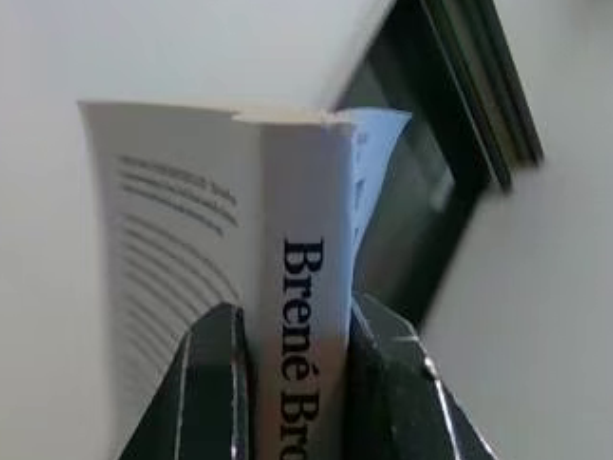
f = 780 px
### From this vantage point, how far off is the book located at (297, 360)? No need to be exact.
9 cm

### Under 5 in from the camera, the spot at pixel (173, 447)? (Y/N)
Y

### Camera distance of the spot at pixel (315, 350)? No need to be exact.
9 cm

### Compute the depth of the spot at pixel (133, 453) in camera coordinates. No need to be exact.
7 cm

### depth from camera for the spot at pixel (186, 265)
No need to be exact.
14 cm

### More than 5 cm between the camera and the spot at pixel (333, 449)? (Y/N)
Y

